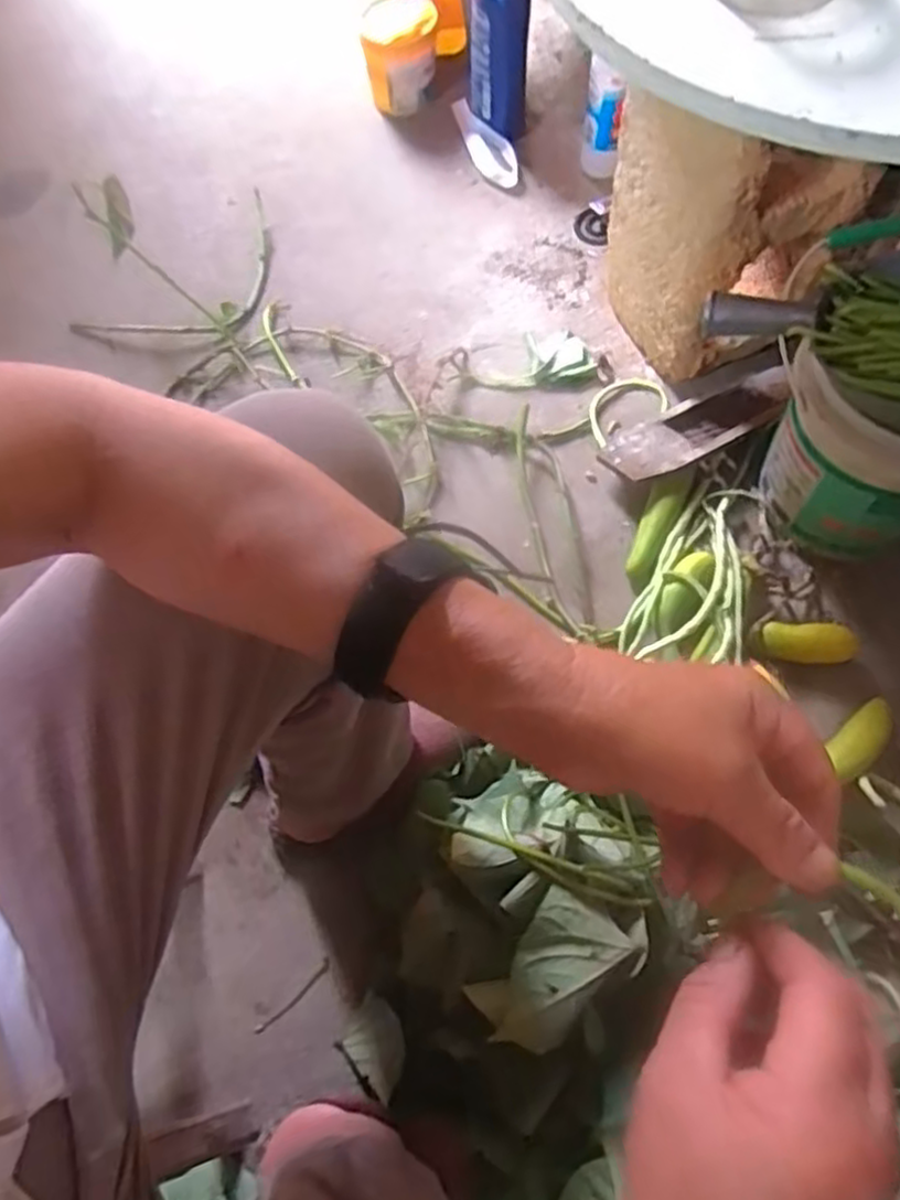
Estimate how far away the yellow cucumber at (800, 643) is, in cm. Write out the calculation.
Opposite edges: (755, 643), (858, 644)
Actual size ≈ 10.2 cm
Size in the image = √((858 − 755)² + (644 − 643)²) = 103 px
Focal length ≈ 760 px
Distance from the camera = focal length × actual size ÷ size in the image = 760 × 10.2 ÷ 103 = 75.3 cm
